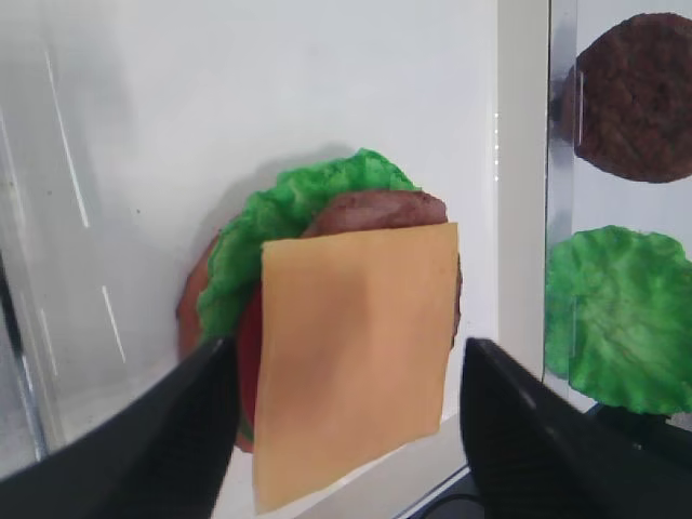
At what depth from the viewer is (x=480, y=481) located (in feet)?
0.35

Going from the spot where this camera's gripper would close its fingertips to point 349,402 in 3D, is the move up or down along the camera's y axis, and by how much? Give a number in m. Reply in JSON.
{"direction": "down", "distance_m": 0.026}

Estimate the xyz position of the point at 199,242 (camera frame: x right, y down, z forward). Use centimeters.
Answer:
(-5.2, 0.2, 18.6)

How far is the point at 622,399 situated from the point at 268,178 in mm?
276

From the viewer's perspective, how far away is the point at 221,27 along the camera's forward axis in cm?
18.1

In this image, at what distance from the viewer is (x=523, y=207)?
0.963 feet

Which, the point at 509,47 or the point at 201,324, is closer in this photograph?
the point at 201,324

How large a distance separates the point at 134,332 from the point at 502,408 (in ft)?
0.42

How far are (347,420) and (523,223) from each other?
17.0 centimetres

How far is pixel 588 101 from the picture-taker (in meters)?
0.30

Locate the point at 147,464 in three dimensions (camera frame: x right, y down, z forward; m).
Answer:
(-0.026, 0.030, 0.070)

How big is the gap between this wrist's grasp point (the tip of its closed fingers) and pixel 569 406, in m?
0.05

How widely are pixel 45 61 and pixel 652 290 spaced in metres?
0.32

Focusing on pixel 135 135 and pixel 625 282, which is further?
pixel 625 282

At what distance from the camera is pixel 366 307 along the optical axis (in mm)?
171

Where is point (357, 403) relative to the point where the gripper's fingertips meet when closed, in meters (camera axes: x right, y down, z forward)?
(0.002, 0.028, 0.055)

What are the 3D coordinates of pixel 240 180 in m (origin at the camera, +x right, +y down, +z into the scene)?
(-0.039, -0.021, 0.194)

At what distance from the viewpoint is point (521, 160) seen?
28.8 cm

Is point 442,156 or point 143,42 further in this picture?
point 442,156

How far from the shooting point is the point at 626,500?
0.200 ft

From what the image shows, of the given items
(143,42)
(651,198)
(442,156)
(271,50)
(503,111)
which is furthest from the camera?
(651,198)

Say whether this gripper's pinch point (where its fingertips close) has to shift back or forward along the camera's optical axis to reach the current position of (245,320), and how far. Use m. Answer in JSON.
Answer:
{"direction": "forward", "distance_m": 0.049}

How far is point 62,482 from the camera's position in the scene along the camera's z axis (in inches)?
2.54

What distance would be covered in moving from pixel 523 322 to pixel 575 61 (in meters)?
0.15

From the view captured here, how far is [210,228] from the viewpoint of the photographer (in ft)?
0.62

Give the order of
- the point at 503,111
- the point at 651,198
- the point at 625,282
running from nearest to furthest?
1. the point at 503,111
2. the point at 625,282
3. the point at 651,198

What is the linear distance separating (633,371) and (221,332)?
0.27 metres
